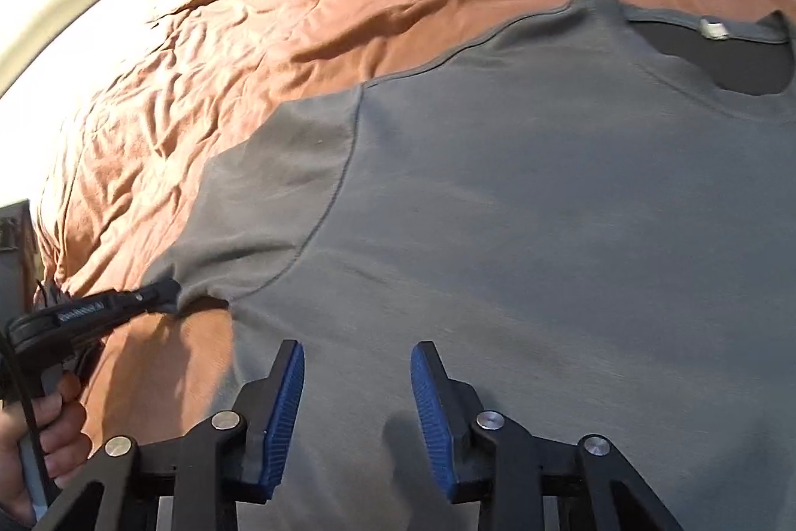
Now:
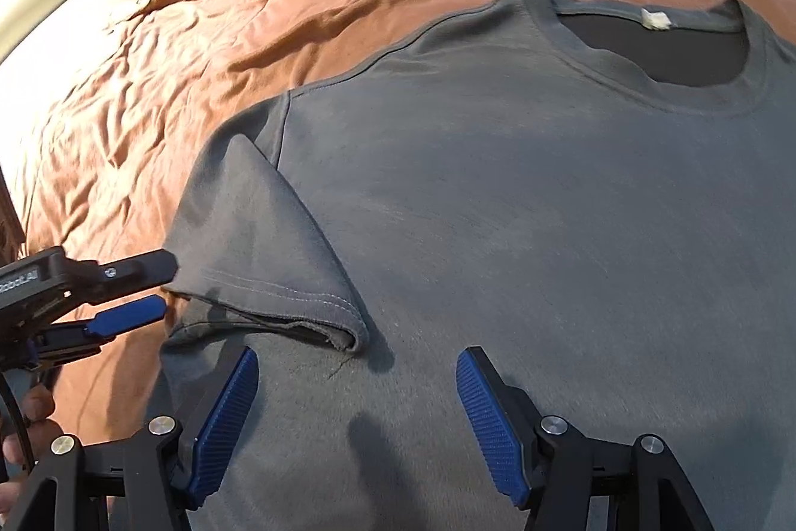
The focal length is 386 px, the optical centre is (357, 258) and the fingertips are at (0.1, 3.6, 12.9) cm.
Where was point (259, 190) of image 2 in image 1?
[333, 175]
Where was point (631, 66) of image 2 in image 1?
[699, 72]
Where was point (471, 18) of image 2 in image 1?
[547, 19]
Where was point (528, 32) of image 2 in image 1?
[602, 35]
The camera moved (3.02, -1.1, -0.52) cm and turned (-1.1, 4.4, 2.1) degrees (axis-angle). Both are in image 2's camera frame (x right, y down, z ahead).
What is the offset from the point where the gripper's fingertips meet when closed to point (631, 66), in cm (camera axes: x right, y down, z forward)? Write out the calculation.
Same point in image 1: (699, 72)
Lens distortion: too large to triangulate
Depth ≈ 14.7 cm
Right of the camera ≈ 14.7 cm
Down from the camera ≈ -10.3 cm
Offset = (right, down, depth) − fingertips = (14.7, -10.3, 14.7) − (0.1, 3.6, 12.9) = (14.6, -13.9, 1.8) cm
Between the fingers? no
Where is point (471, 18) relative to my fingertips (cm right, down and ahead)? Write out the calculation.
Same point in image 1: (547, 19)
Lens distortion: too large to triangulate
Depth ≈ 20.8 cm
Right of the camera ≈ 7.4 cm
Down from the camera ≈ -15.7 cm
Offset = (right, down, depth) − fingertips = (7.4, -15.7, 20.8) − (0.1, 3.6, 12.9) = (7.3, -19.3, 7.9) cm
Between the fingers? no
